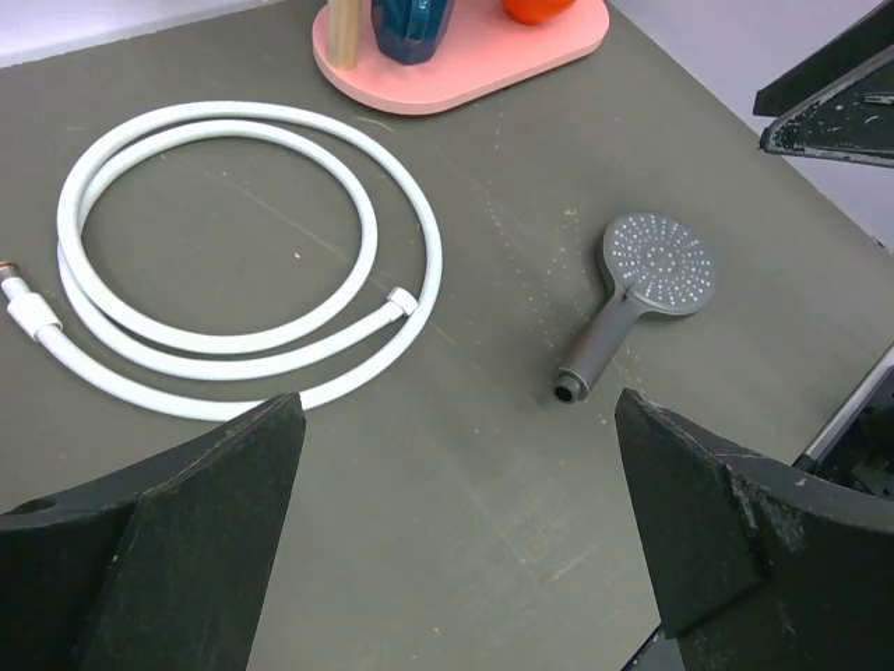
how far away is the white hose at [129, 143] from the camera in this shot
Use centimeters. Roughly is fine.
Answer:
47 centimeters
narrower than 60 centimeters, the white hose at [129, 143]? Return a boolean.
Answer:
true
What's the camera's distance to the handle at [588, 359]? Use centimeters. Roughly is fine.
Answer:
42 centimeters
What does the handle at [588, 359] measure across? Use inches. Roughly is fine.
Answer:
1 inch
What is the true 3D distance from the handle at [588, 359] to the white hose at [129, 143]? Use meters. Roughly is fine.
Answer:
0.44 meters
